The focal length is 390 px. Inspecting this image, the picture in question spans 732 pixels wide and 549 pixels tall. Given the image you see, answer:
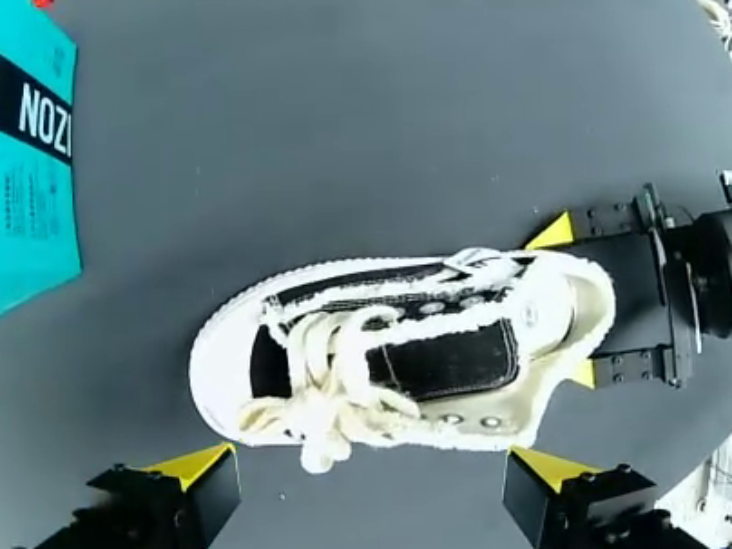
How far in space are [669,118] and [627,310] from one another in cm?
21.7

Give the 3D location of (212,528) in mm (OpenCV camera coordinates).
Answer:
(-42, 66, 80)

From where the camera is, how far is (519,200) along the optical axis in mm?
255

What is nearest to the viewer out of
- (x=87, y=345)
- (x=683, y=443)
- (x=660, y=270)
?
(x=660, y=270)

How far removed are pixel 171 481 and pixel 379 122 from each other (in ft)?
0.790

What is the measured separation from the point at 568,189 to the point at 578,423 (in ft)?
0.598

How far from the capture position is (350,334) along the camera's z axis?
0.504 ft

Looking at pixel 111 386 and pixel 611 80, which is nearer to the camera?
pixel 111 386

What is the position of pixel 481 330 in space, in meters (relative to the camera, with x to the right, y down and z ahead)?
(0.053, 0.025, 0.170)

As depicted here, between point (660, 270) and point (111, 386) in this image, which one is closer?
point (660, 270)

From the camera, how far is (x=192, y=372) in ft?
0.647

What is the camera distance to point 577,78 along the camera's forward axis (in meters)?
0.267

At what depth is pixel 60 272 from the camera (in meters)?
0.204

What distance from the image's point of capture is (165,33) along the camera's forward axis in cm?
24.1

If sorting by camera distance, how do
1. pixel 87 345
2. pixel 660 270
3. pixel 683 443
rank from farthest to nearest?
pixel 683 443 → pixel 87 345 → pixel 660 270

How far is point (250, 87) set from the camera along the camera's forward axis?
244 mm

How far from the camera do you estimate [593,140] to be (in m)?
0.264

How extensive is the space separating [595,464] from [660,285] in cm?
16.3

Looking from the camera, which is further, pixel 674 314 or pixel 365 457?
pixel 365 457

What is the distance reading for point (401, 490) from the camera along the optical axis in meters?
0.238

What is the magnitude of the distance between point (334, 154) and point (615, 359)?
22.8 cm

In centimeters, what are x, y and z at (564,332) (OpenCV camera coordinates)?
(13.0, 3.5, 22.6)

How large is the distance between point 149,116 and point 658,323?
0.445 meters
